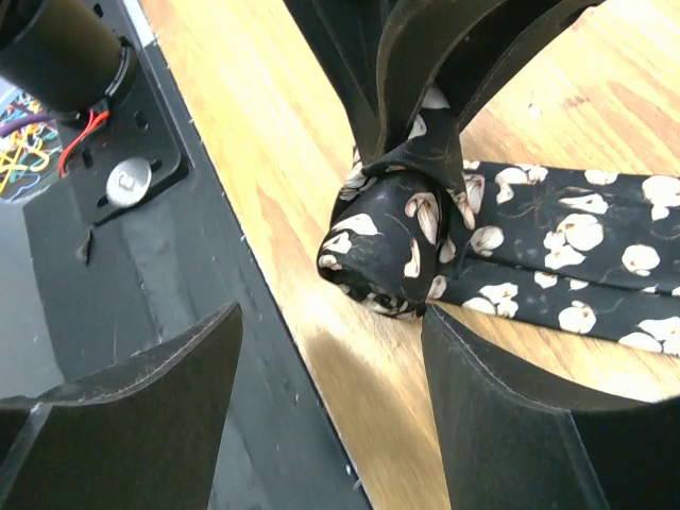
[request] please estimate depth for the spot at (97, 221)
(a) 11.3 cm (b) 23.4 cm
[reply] b
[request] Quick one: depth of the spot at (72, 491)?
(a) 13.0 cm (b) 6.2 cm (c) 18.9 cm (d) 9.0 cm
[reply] b
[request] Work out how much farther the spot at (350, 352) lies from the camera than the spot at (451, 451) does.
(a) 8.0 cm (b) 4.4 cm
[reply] a
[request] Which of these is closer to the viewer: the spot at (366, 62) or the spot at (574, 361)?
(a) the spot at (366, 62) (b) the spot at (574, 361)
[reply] a
